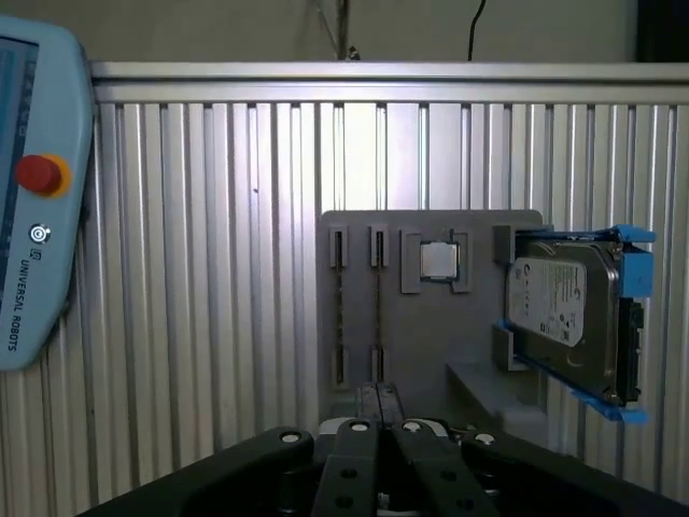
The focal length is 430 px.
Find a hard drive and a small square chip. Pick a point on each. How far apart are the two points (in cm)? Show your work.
Hard drive: pixel (565, 312), depth ≈ 29.7 cm
Small square chip: pixel (436, 262), depth ≈ 38.6 cm
Difference in the image plane ≈ 8.1 cm
Depth difference = 38.6 − 29.7 = 8.9 cm
Distance = √(difference in the image plane² + depth difference²) = √(8.1² + 8.9²) = 12.0 cm
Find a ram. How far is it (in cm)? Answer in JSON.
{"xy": [377, 307], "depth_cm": 39.2}
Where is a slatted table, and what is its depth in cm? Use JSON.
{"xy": [216, 270], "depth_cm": 39.6}
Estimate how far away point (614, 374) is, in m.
0.253
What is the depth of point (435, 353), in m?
0.399
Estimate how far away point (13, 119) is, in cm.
35.1
